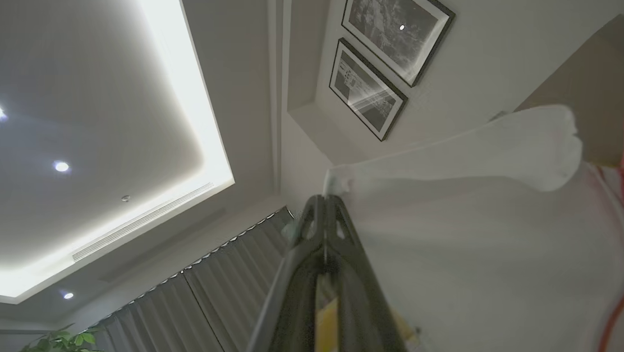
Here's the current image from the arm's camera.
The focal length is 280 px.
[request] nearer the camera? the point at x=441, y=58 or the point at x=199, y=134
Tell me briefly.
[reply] The point at x=441, y=58 sits closer.
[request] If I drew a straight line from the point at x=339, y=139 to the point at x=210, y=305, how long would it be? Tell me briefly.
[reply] Somewhere around 2.49 m.
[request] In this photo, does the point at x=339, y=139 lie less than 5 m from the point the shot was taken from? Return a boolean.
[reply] true
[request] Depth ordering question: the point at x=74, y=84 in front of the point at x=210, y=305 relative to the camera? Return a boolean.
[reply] true
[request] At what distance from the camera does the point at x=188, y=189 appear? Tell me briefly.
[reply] Roughly 2.91 m from the viewpoint.
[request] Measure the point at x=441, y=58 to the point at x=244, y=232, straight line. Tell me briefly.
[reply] I get 3.08 m.
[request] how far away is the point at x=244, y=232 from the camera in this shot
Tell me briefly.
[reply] That's 3.65 m.
